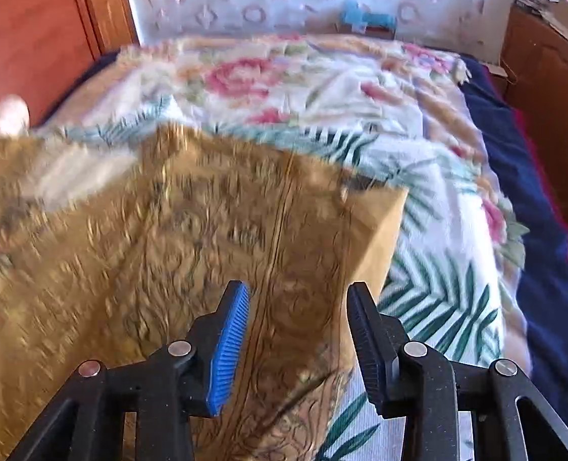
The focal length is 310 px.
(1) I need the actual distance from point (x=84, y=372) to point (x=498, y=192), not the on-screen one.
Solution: About 73.3 centimetres.
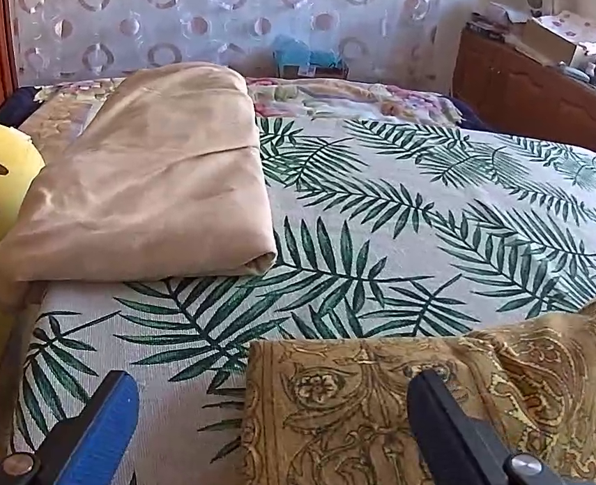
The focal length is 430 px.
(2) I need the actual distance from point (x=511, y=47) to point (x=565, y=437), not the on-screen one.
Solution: About 219.5 centimetres.
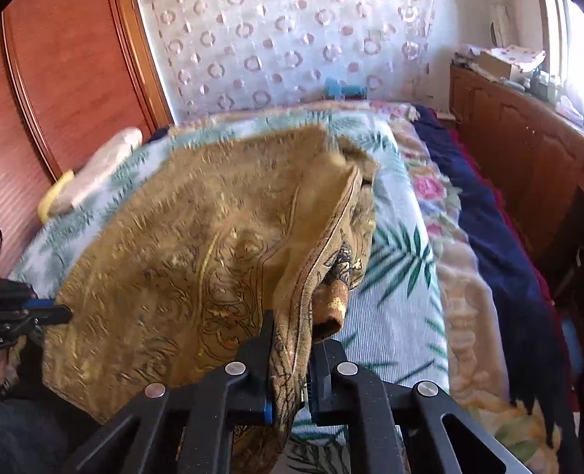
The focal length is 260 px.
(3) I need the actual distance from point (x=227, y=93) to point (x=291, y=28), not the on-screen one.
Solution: About 79.7 centimetres.
